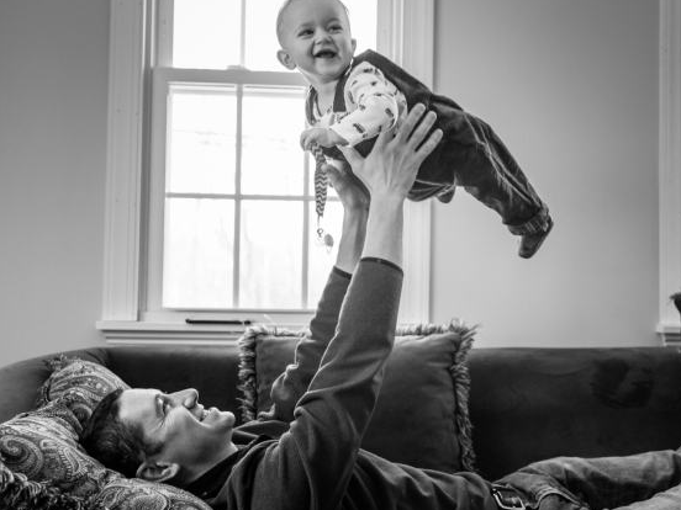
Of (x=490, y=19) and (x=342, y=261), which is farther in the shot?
(x=490, y=19)

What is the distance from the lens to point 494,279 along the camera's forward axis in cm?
277

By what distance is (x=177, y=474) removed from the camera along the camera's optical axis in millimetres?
1361

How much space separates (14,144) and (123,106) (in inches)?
17.2

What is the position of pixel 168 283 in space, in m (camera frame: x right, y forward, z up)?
(-0.67, 2.83, -0.11)

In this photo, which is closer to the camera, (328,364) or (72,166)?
(328,364)

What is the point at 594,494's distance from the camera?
5.52 feet

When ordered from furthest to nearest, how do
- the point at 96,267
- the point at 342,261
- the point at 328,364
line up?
the point at 96,267 → the point at 342,261 → the point at 328,364

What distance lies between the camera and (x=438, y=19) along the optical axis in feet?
9.19

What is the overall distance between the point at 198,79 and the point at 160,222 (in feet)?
1.89

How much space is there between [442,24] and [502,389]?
4.70 ft

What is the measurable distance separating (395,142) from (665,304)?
1.90m

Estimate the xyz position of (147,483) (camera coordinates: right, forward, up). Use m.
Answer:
(-0.33, 1.24, -0.39)

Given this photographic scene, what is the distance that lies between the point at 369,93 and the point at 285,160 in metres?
1.50

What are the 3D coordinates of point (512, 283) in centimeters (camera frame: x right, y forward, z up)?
(66, 277, -11)

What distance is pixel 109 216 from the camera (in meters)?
2.73

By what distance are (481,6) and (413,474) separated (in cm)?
198

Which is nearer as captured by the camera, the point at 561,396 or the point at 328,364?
the point at 328,364

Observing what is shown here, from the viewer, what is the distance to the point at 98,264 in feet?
8.99

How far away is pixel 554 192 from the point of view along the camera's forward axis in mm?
2798

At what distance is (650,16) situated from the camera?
2.84 m

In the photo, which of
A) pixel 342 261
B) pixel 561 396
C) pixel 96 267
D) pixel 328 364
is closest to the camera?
pixel 328 364

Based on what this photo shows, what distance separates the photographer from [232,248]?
9.31 ft
